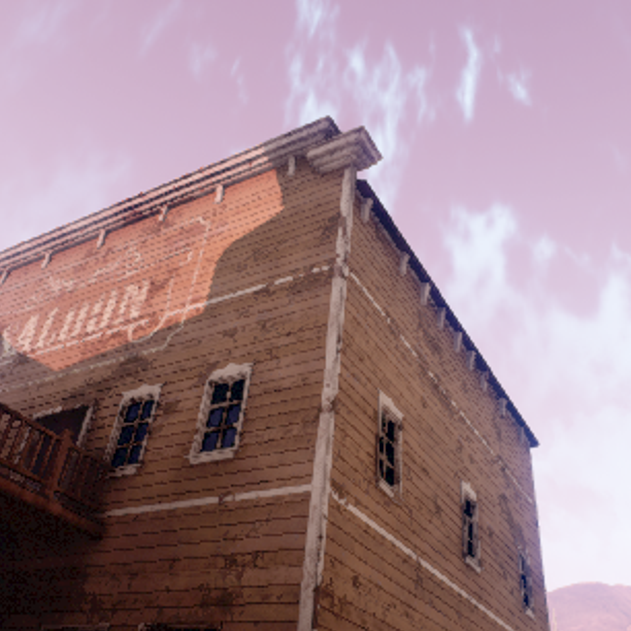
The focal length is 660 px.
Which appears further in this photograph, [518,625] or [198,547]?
[518,625]

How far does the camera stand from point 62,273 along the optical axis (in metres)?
16.5

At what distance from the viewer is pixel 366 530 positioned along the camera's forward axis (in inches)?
388

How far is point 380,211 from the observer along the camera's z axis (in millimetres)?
13124

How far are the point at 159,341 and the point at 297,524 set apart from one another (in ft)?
17.5

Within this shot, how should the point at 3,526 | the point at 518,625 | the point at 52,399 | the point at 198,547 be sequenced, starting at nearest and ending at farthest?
the point at 198,547, the point at 3,526, the point at 52,399, the point at 518,625

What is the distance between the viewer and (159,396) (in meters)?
11.9

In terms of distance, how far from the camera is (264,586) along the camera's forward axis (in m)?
8.67

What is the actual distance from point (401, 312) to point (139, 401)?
538 centimetres

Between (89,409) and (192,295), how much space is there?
2890mm

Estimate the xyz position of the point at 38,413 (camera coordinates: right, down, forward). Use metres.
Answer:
(-5.57, 1.96, 13.35)

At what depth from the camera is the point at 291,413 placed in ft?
33.1

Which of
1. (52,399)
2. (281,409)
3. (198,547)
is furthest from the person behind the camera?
(52,399)

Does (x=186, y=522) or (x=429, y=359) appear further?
(x=429, y=359)

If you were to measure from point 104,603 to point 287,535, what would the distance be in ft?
10.4

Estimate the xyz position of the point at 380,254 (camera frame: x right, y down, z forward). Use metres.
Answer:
(1.29, -1.21, 13.10)

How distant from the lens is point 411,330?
13643 mm

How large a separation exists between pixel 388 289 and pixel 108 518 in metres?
6.53

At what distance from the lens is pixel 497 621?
14.1 meters

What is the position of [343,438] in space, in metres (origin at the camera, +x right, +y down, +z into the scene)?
(0.42, 1.83, 9.93)

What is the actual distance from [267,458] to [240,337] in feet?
8.52

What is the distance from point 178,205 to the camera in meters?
15.5

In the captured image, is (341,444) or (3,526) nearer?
(341,444)
